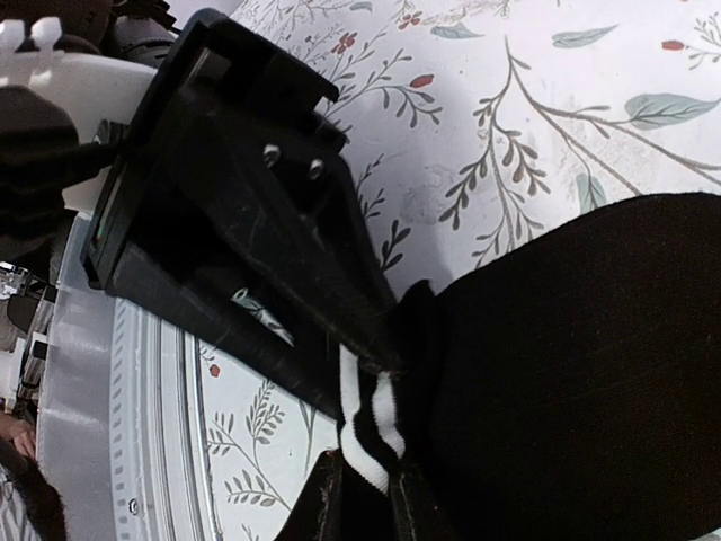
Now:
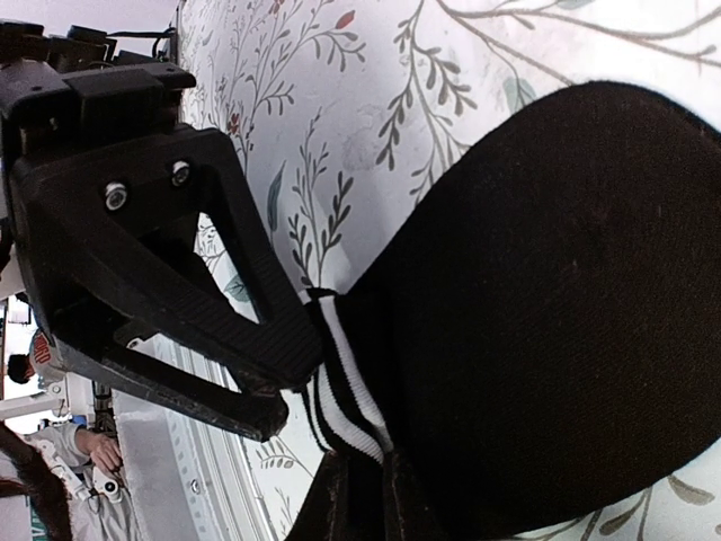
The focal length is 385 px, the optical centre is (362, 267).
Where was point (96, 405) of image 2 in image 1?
[19, 391]
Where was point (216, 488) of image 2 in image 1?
[159, 513]
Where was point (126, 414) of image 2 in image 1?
[54, 411]
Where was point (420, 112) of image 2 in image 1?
[493, 184]
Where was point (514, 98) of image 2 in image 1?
[585, 192]
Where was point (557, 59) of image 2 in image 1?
[625, 168]
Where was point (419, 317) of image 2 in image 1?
[470, 369]
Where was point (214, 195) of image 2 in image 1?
moved
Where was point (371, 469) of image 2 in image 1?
on the gripper
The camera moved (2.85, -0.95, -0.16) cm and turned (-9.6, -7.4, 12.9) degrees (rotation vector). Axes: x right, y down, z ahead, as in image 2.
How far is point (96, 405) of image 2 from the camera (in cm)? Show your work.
In image 1: (19, 391)
Lens distortion: too large to triangulate
Depth by eye ≈ 69.6 cm
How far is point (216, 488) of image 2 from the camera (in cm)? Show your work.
In image 1: (159, 513)
Lens distortion: too large to triangulate
Depth by eye ≈ 18.9 cm
